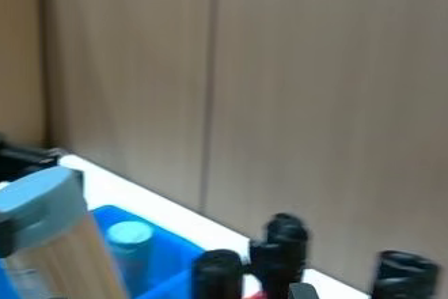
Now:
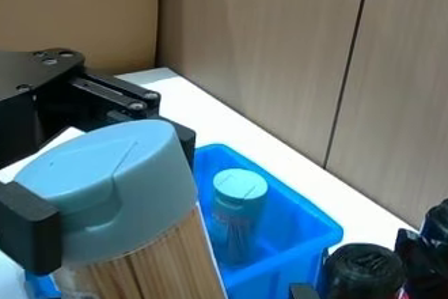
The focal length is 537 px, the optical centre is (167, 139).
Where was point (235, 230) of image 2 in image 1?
[131, 272]
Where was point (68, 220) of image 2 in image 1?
[16, 224]
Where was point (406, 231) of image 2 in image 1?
[253, 243]
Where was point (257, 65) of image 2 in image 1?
[135, 138]
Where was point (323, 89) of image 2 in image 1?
[191, 151]
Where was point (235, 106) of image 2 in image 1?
[122, 175]
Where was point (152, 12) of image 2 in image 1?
[39, 102]
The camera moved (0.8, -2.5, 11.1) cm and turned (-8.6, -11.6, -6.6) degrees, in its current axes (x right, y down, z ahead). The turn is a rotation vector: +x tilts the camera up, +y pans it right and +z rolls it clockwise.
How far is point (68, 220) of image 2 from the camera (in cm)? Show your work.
Match in image 1: (16, 224)
Lens distortion: small
With the camera's turn undone = (16, 224) rotated by (8.6, 11.6, 6.6) degrees = (126, 130)
Shift in y = 130 - 220 = -90 px
Pixels from centre = 130 - 139 = -9 px
Depth = (focal length * move down - pixels from centre * move ahead) / shift = (537 * (-2.5) - (-9) * 11.1) / (-90) = (-1342.5 - (-99.9)) / (-90) = -1242.6 / (-90) = 13.8 cm
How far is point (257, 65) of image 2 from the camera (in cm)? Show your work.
Match in image 1: (135, 138)
Lens distortion: small
With the camera's turn undone = (135, 138) rotated by (8.6, 11.6, 6.6) degrees = (250, 59)
Shift in x = 250 - 257 = -7 px, too small to triangulate
Estimated depth: about 73.6 cm
